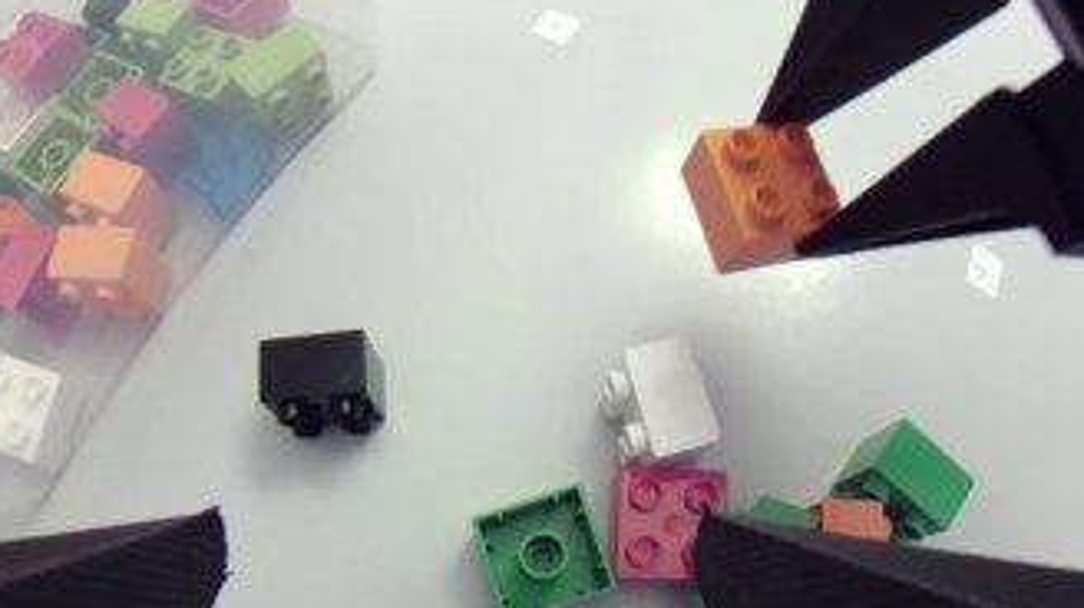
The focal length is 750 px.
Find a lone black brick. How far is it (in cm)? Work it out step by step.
Location: (322, 384)
Edges: (258, 389), (380, 381)
Size in the image = sqrt((380 - 258)^2 + (389 - 381)^2) = 122 px
Actual size ≈ 3.5 cm
Depth = focal length * actual size / size in the image = 750 * 3.5 / 122 = 21.5 cm
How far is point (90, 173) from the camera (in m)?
0.18
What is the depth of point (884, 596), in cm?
6.2
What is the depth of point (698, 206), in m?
0.18
